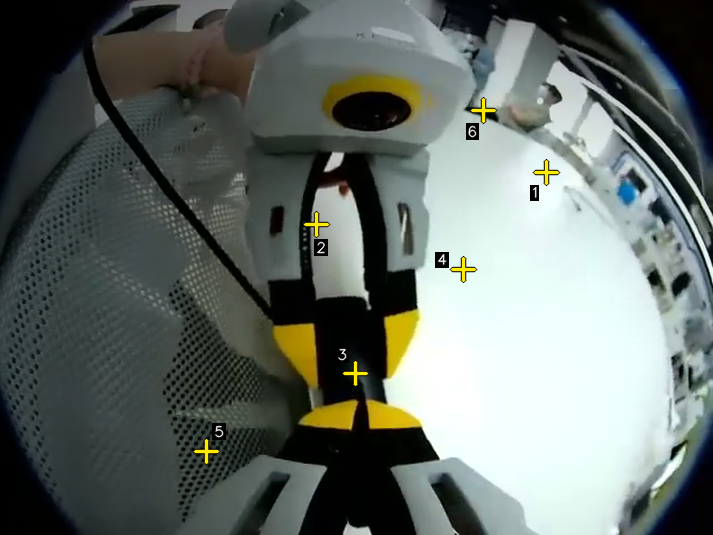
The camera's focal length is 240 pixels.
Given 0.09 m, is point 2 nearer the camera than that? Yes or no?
No
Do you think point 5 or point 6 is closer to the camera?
Point 5
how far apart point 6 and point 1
1.736 m
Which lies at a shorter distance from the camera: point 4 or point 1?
Point 4
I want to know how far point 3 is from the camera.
0.129 m
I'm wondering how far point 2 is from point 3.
0.128 m
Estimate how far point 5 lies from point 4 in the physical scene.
0.241 m
